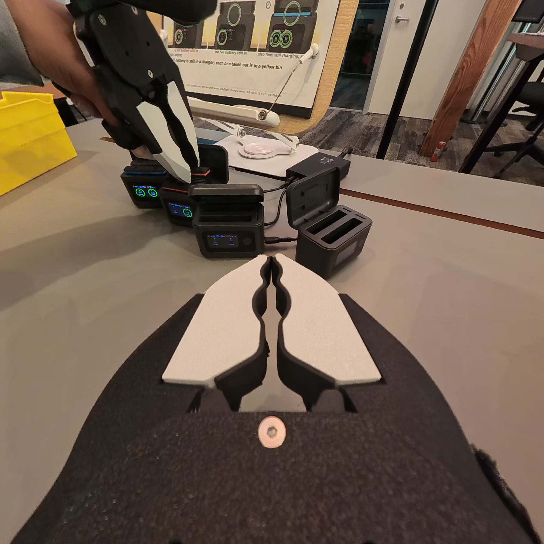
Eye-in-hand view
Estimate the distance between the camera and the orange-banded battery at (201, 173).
About 11.2 inches
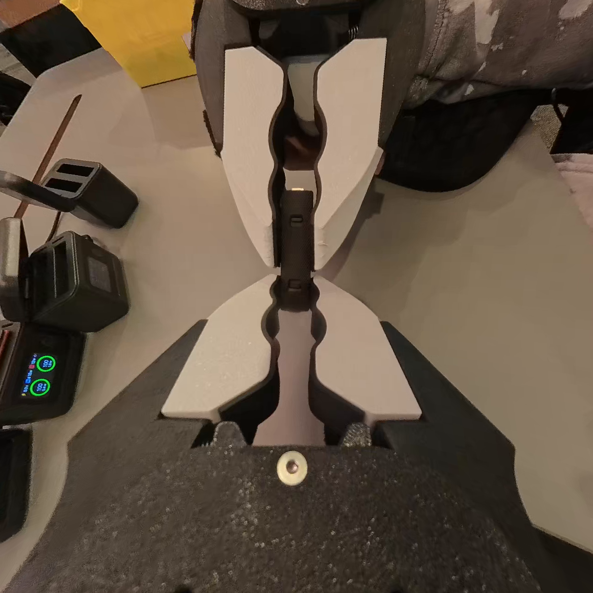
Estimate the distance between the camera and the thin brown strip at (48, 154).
About 15.3 inches
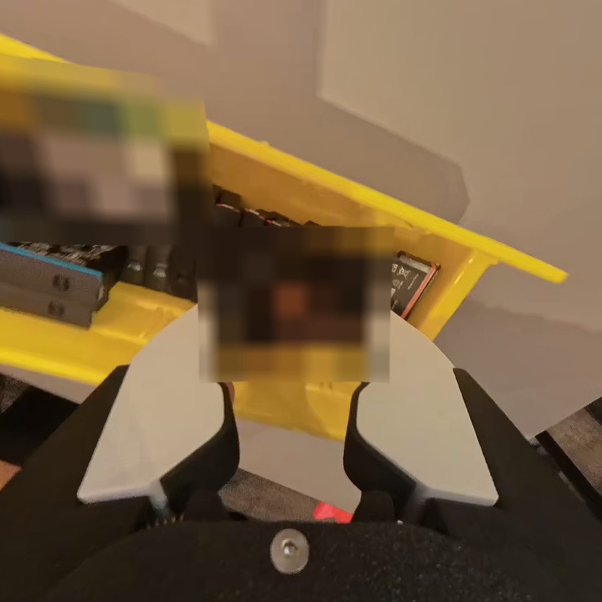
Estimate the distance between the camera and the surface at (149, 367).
About 3.4 inches
